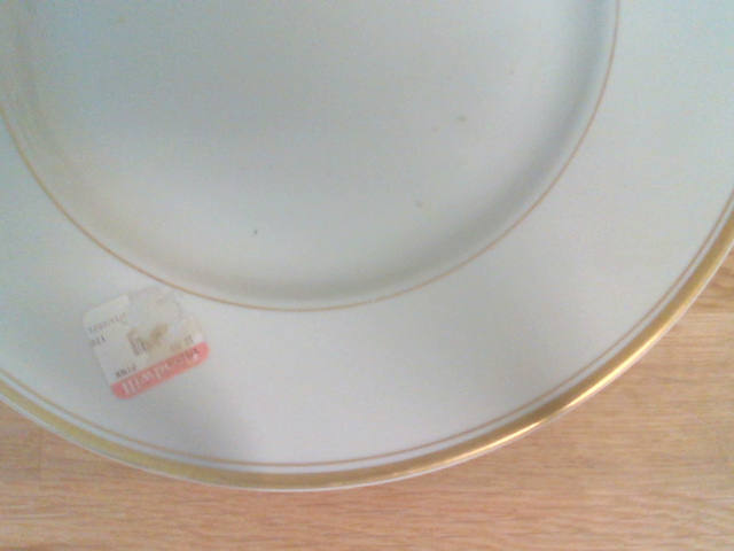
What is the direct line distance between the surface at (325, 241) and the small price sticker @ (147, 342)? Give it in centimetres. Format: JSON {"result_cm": 5.4}
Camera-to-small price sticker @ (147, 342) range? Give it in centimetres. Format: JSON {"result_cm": 18.0}
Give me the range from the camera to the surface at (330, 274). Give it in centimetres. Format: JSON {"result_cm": 19.1}
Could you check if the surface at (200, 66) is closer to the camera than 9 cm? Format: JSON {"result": false}
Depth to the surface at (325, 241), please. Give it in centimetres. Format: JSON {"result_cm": 19.3}
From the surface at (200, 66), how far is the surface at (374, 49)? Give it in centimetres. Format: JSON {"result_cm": 4.9}
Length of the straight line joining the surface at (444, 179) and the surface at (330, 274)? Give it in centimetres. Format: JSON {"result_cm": 4.1}
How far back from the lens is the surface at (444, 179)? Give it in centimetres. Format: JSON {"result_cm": 19.4}
